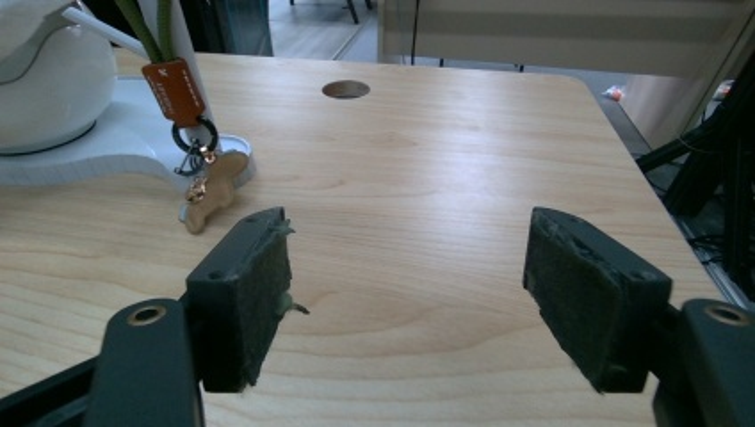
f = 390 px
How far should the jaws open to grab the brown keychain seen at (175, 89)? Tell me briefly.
Probably around 2.4 cm.
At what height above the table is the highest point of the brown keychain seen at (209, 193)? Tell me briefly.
Its top is 2.9 cm up.
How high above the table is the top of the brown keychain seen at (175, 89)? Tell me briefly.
Its top is 8.4 cm up.
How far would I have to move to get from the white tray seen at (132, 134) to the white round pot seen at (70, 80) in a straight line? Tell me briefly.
About 5.1 cm apart.
